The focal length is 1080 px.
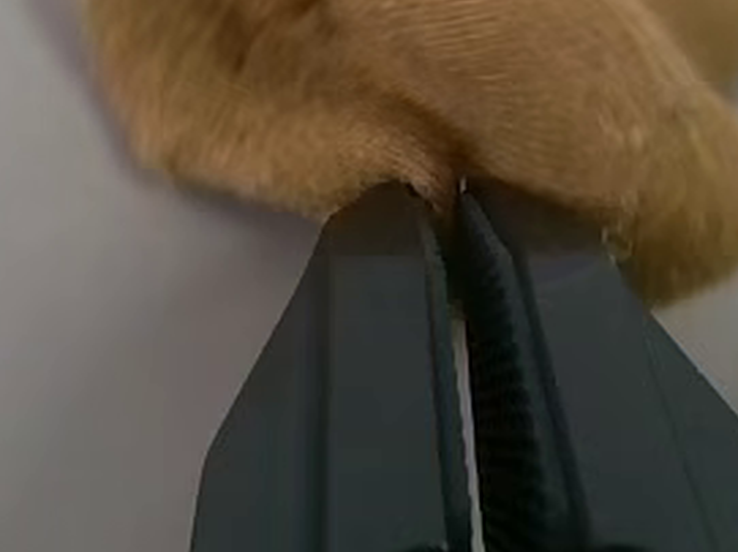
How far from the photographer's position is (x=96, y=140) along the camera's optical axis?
10.2cm

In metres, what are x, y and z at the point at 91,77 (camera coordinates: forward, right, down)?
(0.103, -0.027, -0.019)

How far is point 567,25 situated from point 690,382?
0.115 feet

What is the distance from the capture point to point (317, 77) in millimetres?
98

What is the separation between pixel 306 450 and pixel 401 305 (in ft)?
0.043

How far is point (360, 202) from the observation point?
0.090 metres

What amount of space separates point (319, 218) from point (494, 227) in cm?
2.6

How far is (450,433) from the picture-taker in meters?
0.067

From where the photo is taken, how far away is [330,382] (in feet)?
0.224

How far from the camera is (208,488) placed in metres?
0.066

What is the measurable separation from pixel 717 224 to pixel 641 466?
1.50 inches

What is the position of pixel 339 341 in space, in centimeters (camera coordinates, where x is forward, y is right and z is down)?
(7.1, -0.2, 0.4)

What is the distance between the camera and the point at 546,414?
6.8 centimetres

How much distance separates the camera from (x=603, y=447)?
0.066m

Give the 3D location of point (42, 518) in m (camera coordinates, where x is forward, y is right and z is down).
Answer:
(0.083, -0.025, 0.018)

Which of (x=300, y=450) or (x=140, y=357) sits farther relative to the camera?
(x=140, y=357)

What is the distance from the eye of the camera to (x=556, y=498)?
0.064 meters

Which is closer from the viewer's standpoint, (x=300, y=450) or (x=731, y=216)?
(x=300, y=450)

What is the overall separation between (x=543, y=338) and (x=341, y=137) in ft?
0.105

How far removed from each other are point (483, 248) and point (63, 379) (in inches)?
1.43

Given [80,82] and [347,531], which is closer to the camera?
[347,531]
